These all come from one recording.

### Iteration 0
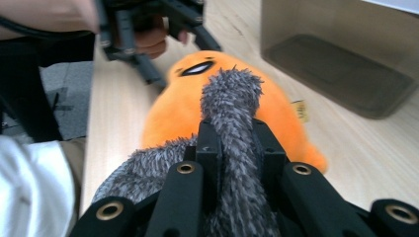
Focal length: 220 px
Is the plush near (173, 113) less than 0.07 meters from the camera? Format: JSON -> {"answer": false}
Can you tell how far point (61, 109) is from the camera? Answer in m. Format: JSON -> {"answer_m": 1.268}
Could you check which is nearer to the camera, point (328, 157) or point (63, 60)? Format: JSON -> {"answer": "point (328, 157)"}
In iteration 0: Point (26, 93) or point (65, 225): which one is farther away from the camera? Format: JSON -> {"answer": "point (26, 93)"}

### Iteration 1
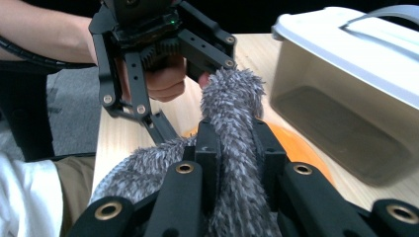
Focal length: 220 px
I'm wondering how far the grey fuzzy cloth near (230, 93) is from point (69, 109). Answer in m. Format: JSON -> {"answer_m": 1.403}

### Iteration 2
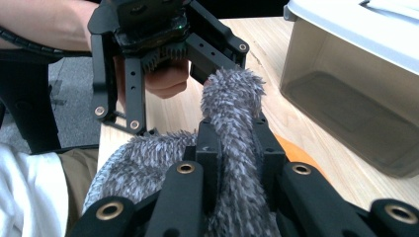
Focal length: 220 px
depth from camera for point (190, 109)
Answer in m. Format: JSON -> {"answer_m": 0.300}
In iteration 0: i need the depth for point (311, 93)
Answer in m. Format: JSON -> {"answer_m": 0.281}
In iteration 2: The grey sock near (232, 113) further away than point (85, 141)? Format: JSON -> {"answer": false}
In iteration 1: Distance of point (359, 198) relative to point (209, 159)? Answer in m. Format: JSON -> {"answer_m": 0.261}
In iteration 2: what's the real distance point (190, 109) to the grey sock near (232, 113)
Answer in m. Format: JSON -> {"answer_m": 0.219}
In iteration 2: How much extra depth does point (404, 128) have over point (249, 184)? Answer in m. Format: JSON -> {"answer_m": 0.221}
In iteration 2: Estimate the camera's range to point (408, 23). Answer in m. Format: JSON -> {"answer_m": 0.224}
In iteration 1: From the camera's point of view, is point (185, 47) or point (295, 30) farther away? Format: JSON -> {"answer": "point (295, 30)"}
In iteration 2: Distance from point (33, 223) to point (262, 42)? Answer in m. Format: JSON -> {"answer_m": 0.463}
